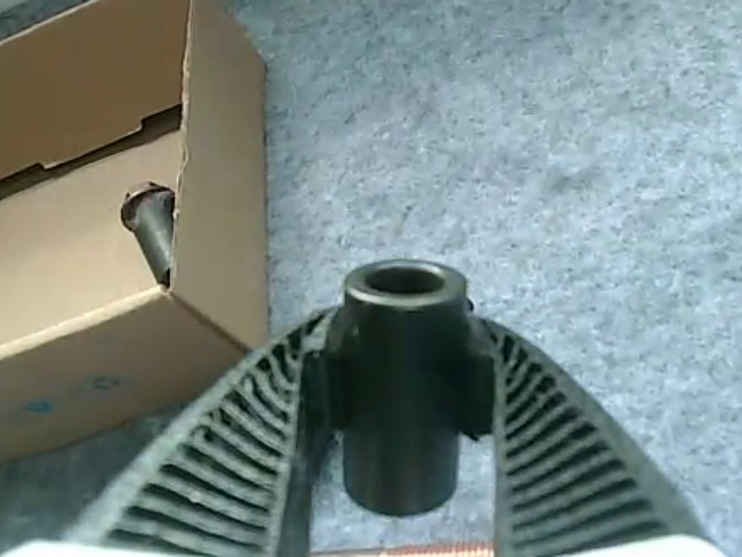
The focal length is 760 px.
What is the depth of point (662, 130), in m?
0.231
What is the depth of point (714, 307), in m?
0.194
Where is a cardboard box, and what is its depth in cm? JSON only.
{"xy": [12, 285], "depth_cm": 29.6}
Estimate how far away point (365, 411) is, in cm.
10.6
